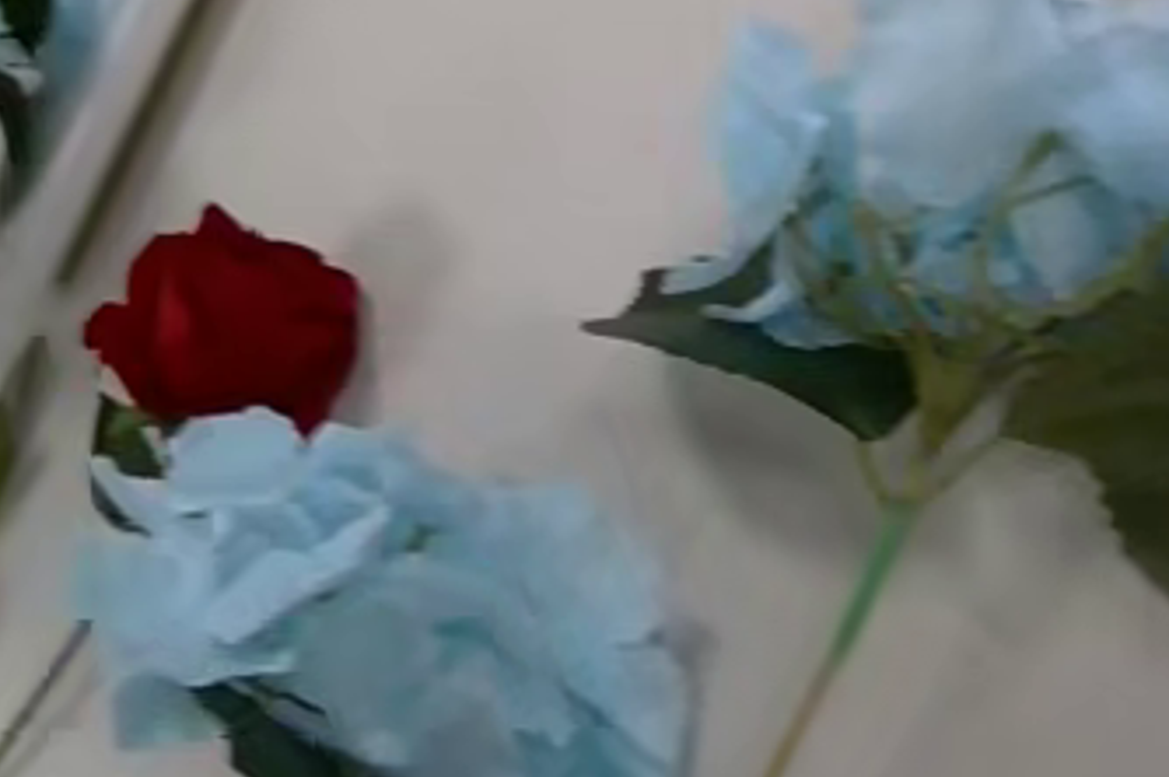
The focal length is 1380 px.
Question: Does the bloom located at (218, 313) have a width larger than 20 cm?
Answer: nope

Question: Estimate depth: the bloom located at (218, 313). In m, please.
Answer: 0.449 m

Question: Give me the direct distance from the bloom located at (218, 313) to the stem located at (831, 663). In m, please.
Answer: 0.249 m

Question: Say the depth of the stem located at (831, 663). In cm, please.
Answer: 30.0 cm

